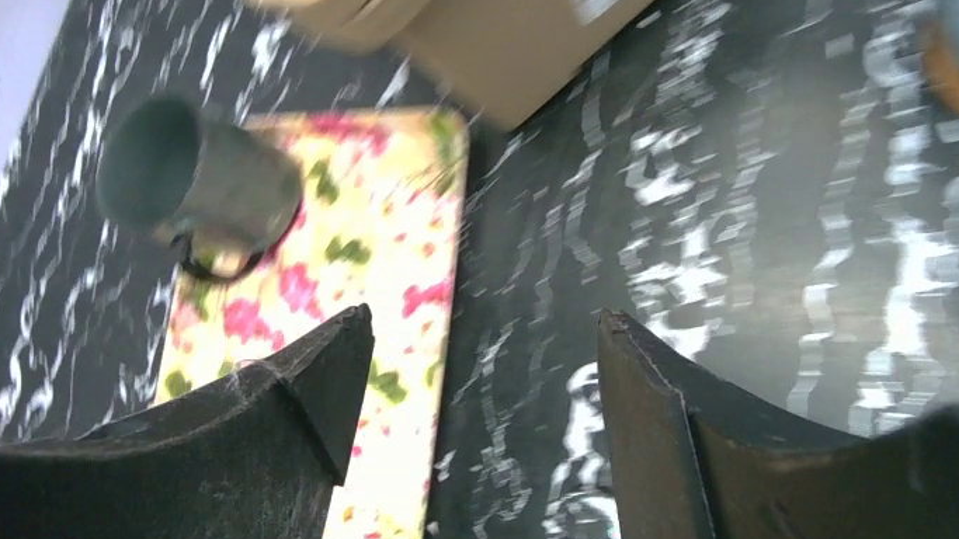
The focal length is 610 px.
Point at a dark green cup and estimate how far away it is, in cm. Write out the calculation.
Pixel: (198, 184)
Edge pixels: (157, 240), (235, 126)
Size in pixels = sqrt((235 - 157)**2 + (240 - 126)**2) = 138 px
Actual size ~ 7.8 cm
Depth = focal length * actual size / size in pixels = 610 * 7.8 / 138 = 34.5 cm
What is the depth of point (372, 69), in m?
0.418
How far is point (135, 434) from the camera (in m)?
0.073
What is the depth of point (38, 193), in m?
0.524
